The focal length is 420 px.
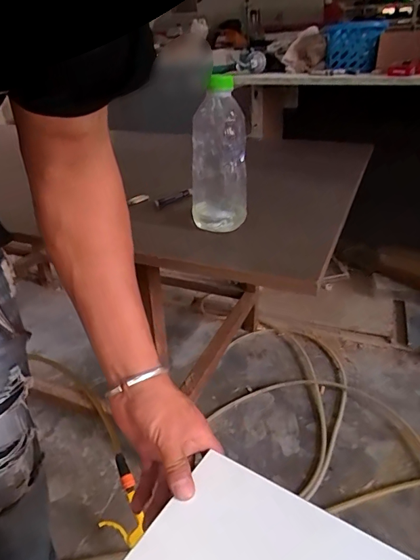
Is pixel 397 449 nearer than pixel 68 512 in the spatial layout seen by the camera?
No

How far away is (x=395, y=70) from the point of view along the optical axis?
3.398 feet

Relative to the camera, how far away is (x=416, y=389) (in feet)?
3.807

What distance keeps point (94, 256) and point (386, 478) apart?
919 mm

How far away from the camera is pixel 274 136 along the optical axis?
4.777 ft

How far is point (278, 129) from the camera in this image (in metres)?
1.454

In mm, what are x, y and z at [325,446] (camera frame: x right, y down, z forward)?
(288, 415, 1046)

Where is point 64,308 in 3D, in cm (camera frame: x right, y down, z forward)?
(-59.1, 11.6, 169.8)

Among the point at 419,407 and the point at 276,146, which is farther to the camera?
the point at 276,146

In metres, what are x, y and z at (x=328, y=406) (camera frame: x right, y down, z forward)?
(0.332, 0.353, 1.173)

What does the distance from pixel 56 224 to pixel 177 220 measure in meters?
1.258

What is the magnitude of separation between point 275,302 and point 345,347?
0.968 ft

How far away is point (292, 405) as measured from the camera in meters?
1.176

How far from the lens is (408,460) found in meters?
1.021

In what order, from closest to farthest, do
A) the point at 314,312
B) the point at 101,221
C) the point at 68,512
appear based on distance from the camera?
the point at 101,221
the point at 68,512
the point at 314,312

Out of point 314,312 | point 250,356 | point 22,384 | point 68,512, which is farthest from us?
point 314,312

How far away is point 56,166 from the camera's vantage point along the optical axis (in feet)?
1.319

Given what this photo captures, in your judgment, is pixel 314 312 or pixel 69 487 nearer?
pixel 69 487

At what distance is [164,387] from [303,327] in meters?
1.122

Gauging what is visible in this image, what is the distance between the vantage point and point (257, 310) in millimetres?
1502

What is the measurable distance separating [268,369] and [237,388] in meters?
0.130

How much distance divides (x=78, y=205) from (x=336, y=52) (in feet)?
3.449

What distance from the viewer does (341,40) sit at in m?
1.148
